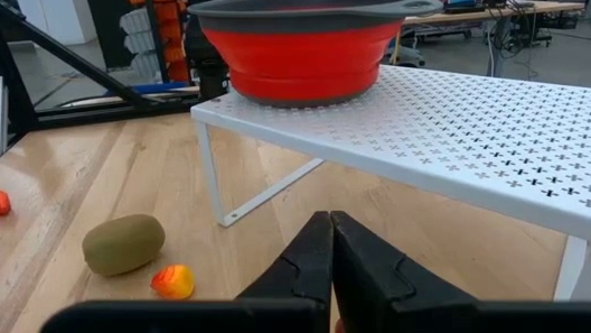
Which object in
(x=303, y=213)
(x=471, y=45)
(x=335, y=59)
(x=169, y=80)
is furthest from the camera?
(x=471, y=45)

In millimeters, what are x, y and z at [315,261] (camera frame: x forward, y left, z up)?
(72, -4, -19)

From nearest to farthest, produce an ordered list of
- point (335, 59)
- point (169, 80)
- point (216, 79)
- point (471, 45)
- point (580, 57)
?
point (335, 59) < point (216, 79) < point (169, 80) < point (580, 57) < point (471, 45)

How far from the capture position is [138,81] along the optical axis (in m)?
3.181

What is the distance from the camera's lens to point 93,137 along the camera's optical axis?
25.21 inches

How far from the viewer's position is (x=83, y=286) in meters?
0.326

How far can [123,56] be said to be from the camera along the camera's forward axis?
160.21 inches

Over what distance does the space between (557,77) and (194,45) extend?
11.636 ft

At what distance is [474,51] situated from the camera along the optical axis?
13.108ft

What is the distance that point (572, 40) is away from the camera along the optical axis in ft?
14.184

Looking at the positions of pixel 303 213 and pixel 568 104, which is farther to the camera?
pixel 303 213

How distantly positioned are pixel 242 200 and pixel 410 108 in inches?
9.12

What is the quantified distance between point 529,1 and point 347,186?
295.2cm

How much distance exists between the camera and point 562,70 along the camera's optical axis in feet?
10.923

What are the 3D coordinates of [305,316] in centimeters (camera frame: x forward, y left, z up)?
(3.4, -0.1, -1.4)

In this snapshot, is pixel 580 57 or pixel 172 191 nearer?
pixel 172 191

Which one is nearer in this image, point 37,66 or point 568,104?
point 568,104

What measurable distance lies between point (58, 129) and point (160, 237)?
0.487 meters

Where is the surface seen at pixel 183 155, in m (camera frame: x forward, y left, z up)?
(0.556, 0.173, 0.017)

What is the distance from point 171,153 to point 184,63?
228.0 cm

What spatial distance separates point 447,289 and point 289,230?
32.6 centimetres

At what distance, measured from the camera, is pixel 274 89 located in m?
0.285

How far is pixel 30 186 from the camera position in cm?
49.6
